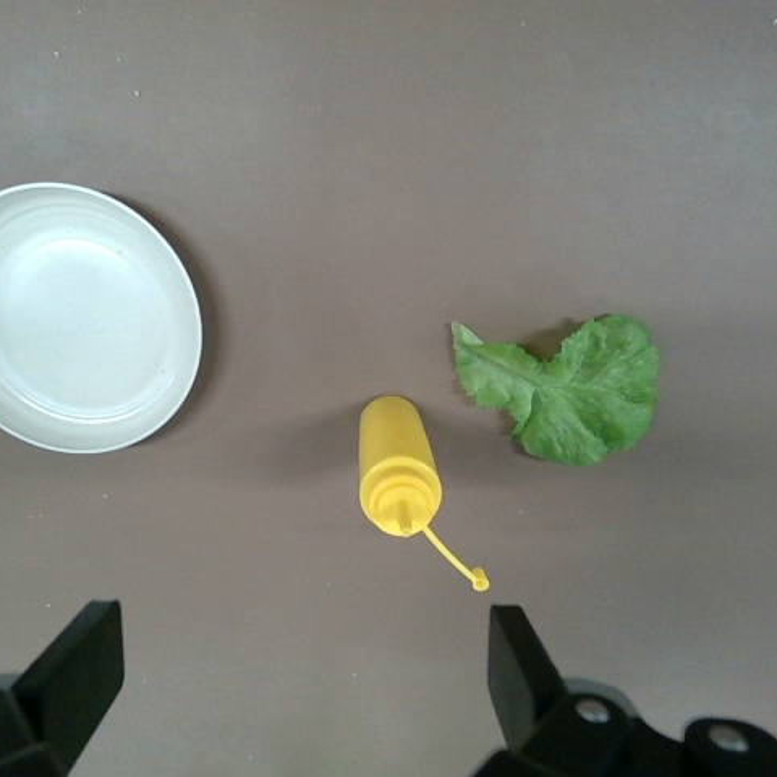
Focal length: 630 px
Input: If the arm must approach the leaf from the side without crossing over the yellow squeeze bottle at <400, 484> in the image, should it come from the right or left?
Output: Right
Input: If a tool sits on the left side of the leaf in the camera's view and pushes it sideways, will the leaf move away from the gripper?
Output: Yes
